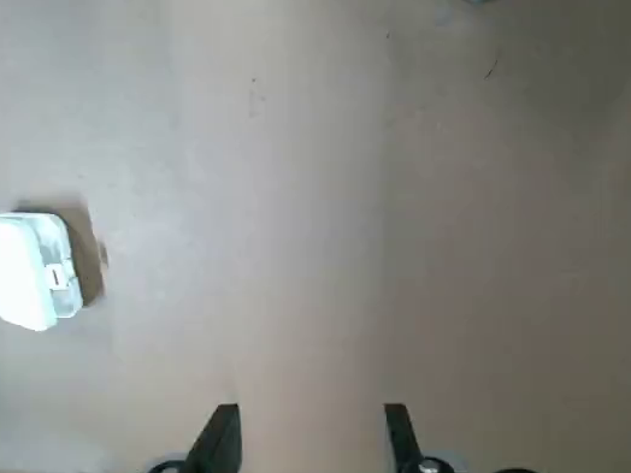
Between pixel <266, 469> and pixel <357, 188>, the one closer to the camera is pixel <357, 188>.
Seen from the camera, pixel <290, 460> lies at a depth of 52 centimeters.
The distance from the camera to pixel <193, 237> is 46 centimeters.
The picture puts pixel <285, 105> at a depth of 40 centimeters.
Measured point to point, pixel <130, 53> and pixel <419, 22> are 24 centimeters apart.
From the lens, pixel <419, 22> is about 36 centimeters away.
Pixel <130, 53> sits 41 centimeters from the camera.
